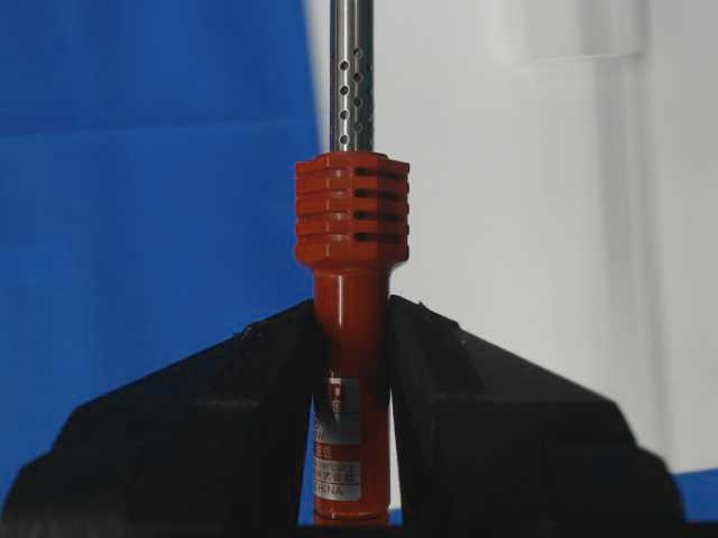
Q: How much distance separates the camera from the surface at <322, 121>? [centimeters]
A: 34.5 cm
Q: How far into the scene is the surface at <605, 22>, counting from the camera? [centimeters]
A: 34.6 cm
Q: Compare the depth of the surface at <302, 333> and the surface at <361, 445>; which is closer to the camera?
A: the surface at <302, 333>
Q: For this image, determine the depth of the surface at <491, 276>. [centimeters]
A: 36.6 cm
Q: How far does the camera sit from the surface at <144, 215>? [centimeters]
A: 34.0 cm
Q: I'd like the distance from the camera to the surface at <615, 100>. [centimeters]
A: 35.7 cm
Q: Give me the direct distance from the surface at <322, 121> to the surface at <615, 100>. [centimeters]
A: 14.4 cm
